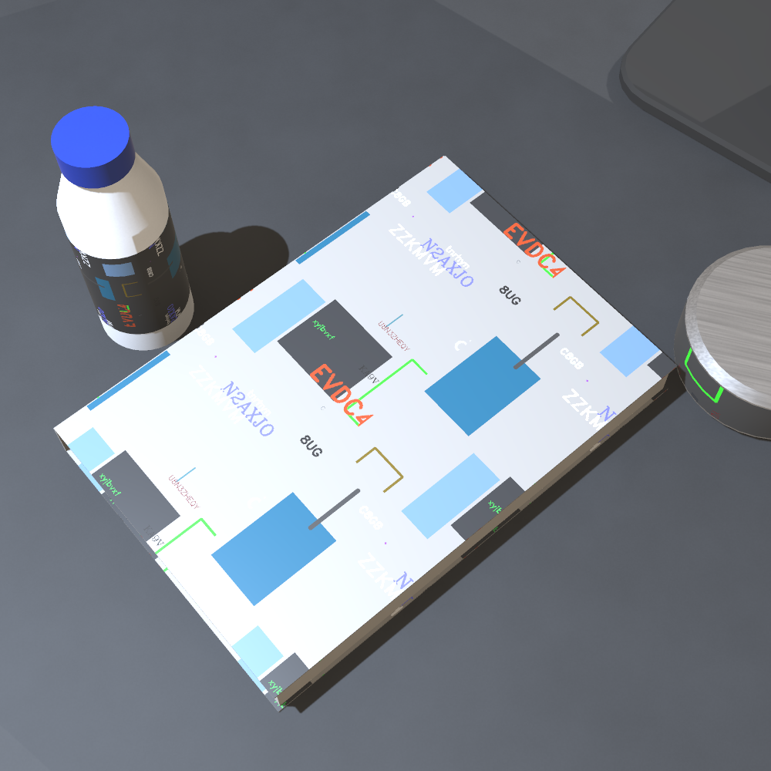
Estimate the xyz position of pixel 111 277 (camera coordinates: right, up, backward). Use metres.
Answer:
(-0.115, 0.046, -0.539)

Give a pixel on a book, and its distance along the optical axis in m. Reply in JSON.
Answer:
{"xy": [362, 423], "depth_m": 0.550}

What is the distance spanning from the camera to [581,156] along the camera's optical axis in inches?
25.37

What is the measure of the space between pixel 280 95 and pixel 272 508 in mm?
241

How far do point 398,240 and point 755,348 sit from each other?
0.167 m

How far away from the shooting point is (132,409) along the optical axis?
554 millimetres

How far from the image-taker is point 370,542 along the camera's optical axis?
0.524 m

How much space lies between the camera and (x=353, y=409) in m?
0.553

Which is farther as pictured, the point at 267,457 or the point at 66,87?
the point at 66,87

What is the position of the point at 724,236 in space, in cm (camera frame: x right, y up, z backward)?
(16.4, 7.2, -62.1)

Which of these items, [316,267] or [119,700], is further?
[316,267]

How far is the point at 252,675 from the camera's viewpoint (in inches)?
20.47

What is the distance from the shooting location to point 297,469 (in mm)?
540

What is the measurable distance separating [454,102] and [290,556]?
0.267 m

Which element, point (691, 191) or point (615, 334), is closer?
point (615, 334)

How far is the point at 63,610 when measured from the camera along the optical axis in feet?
1.754

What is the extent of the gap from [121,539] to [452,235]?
0.203m

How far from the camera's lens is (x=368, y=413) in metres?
0.552
